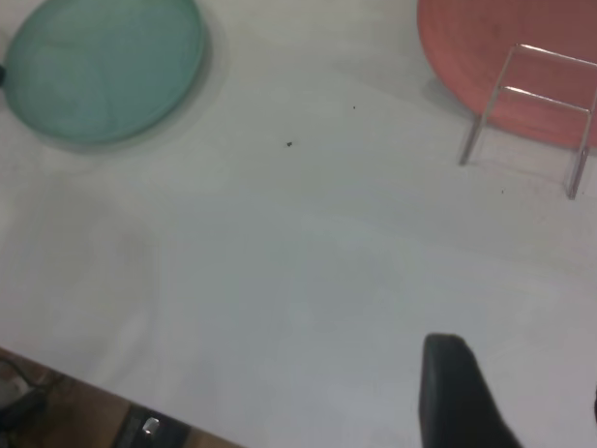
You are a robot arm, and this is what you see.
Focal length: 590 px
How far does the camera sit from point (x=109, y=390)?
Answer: 46.0 centimeters
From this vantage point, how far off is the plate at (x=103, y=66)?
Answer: 59.7 centimeters
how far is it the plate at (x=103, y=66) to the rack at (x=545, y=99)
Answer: 41.5 centimeters
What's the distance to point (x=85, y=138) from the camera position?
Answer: 55.6 centimeters
